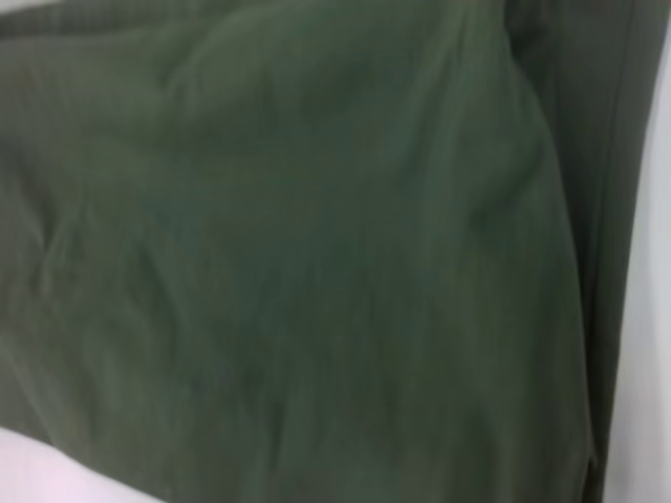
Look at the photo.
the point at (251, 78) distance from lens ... 11 in
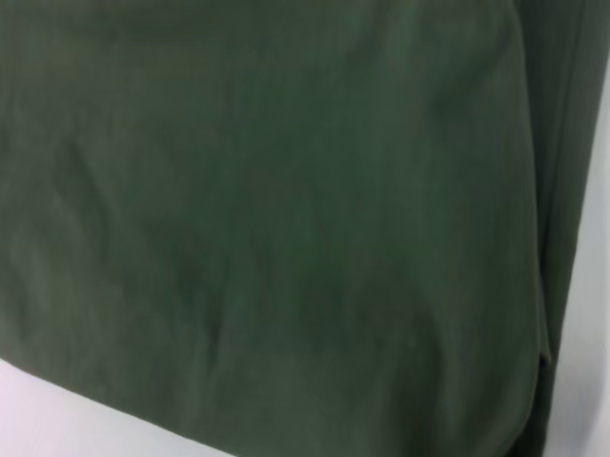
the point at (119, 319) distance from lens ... 10 in
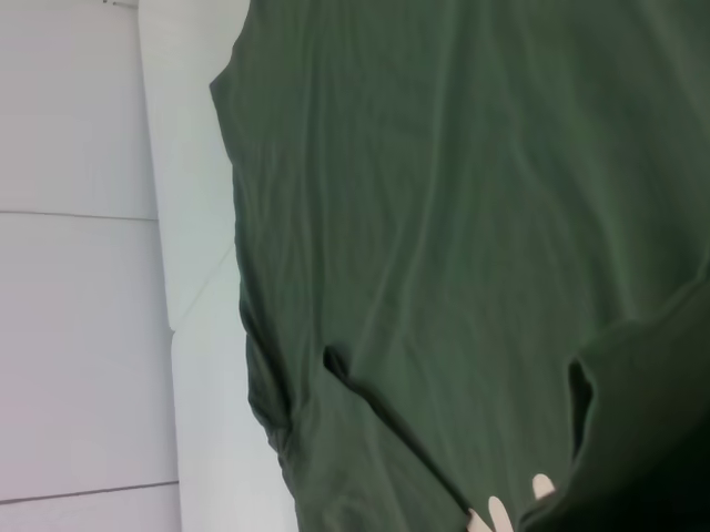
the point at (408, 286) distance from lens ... 15 in
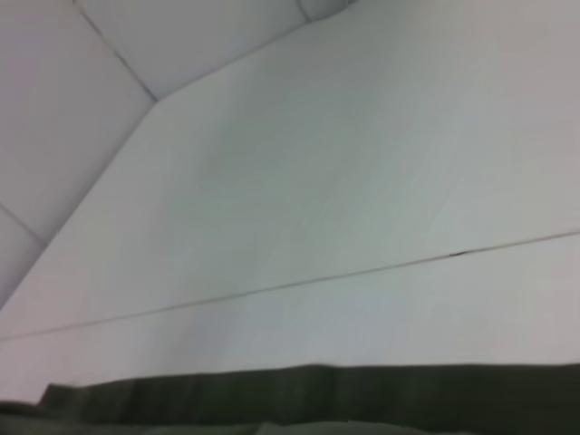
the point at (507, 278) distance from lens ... 13 in
